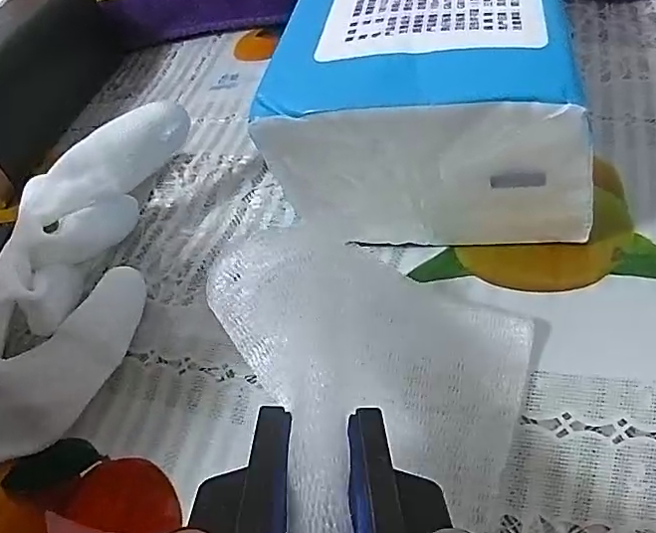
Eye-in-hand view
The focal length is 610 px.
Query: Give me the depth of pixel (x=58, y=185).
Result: That's 19.9 cm.
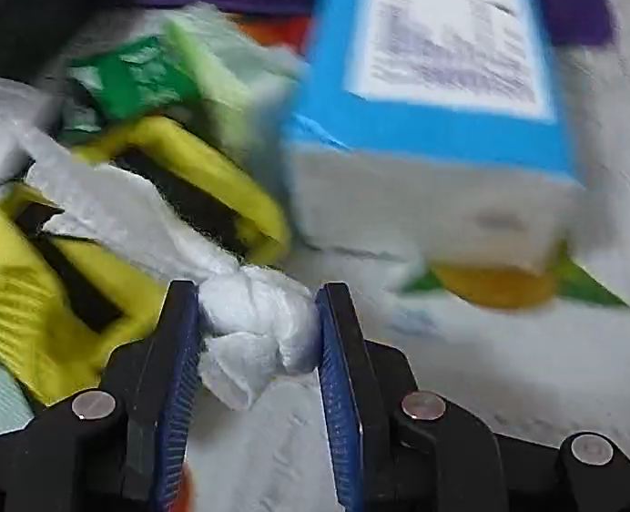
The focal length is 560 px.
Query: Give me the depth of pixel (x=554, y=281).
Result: That's 19.2 cm.
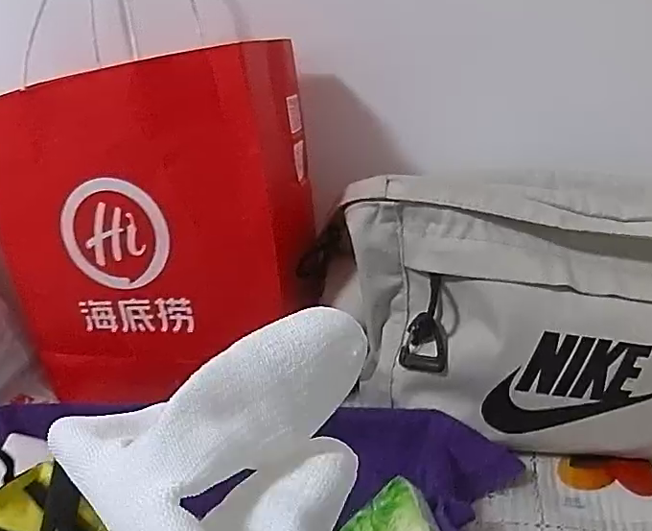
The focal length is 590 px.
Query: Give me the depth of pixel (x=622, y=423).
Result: That's 36.3 cm.
